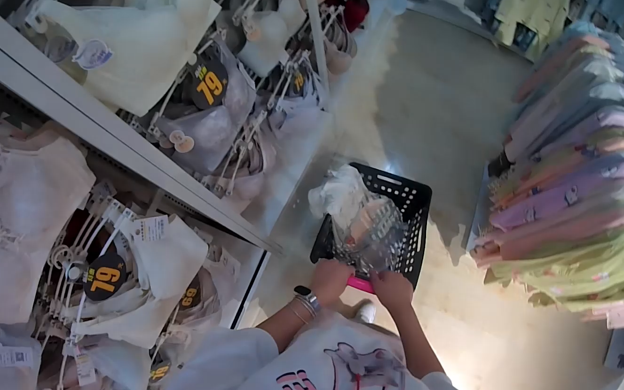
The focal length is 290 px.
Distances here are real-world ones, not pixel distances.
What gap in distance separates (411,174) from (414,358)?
4.095ft

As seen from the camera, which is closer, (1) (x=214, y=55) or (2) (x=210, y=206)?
(1) (x=214, y=55)

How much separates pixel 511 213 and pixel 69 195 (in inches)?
45.89

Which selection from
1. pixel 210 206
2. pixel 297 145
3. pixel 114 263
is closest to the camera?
pixel 114 263

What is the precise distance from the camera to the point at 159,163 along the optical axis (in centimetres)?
45.1

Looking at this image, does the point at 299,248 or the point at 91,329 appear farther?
the point at 299,248

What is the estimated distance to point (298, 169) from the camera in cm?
119.6

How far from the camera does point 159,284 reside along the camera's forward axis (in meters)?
0.48

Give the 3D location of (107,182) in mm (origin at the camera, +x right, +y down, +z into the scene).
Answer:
(-452, -40, 528)

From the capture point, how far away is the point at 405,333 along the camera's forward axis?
0.50 m

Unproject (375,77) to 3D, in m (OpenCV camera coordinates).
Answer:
(0.438, -0.782, 1.788)

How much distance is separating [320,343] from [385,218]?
0.96 meters

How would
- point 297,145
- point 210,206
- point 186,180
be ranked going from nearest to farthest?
point 186,180 < point 210,206 < point 297,145

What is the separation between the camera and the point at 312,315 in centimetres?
53.1

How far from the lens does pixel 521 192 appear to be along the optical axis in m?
0.79

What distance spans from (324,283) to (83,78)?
1.809 ft

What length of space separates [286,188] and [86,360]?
0.95 meters

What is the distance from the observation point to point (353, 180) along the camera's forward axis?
43.65 inches

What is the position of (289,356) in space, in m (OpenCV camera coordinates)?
(-0.026, 0.216, 0.344)

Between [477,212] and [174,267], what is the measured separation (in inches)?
60.88

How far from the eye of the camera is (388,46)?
186.4 centimetres

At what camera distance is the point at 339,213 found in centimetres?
106.2

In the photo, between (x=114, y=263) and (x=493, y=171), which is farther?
(x=493, y=171)
